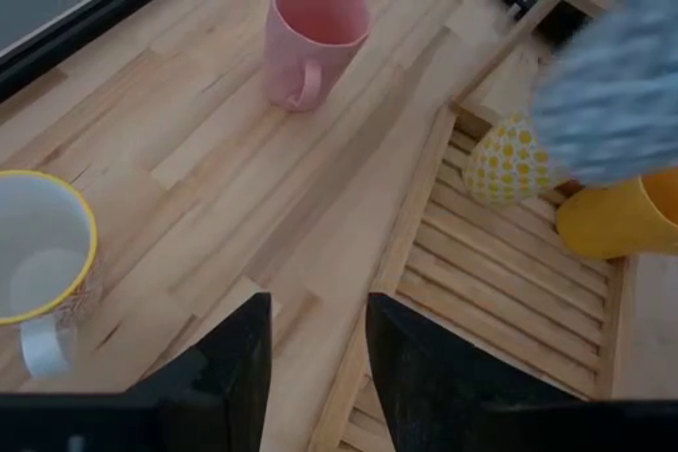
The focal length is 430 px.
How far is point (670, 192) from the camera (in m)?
0.405
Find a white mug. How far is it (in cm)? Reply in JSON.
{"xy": [7, 259], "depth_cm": 30.2}
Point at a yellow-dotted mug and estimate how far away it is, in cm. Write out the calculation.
Pixel: (512, 172)
Edge pixels: (485, 135), (526, 197)
Apparent span = √((526 - 485)² + (197 - 135)²) = 74 px
True span ≈ 7.0 cm
Distance from the camera = focal length × true span / apparent span = 430 × 7.0 / 74 = 40.7 cm
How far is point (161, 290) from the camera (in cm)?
34.2
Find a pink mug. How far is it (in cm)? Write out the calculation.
Pixel: (317, 28)
Edge pixels: (266, 55), (353, 55)
Apparent span = 353 - 266 = 87 px
True span ≈ 7.8 cm
Distance from the camera = focal length × true span / apparent span = 430 × 7.8 / 87 = 38.6 cm
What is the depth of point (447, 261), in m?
0.414
